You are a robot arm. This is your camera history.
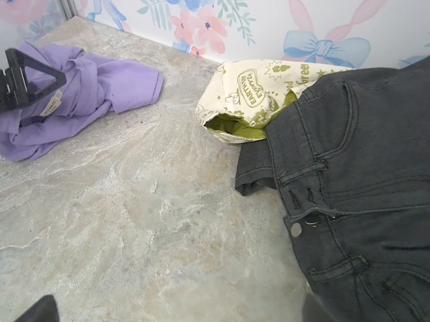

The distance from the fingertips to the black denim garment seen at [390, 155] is 30.3 cm.
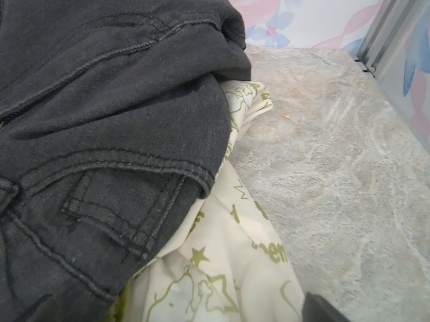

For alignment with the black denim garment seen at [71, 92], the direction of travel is left.
